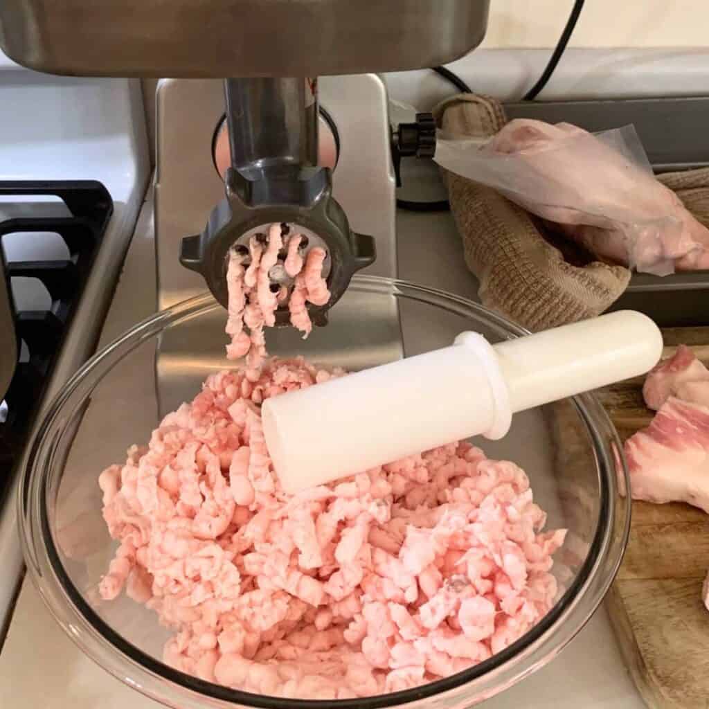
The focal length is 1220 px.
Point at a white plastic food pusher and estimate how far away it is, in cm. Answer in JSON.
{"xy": [446, 395], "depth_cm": 50.3}
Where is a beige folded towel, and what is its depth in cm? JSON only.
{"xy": [520, 241], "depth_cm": 69.2}
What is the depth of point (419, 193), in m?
0.848
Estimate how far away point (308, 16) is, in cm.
40.8
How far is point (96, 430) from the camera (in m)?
0.600
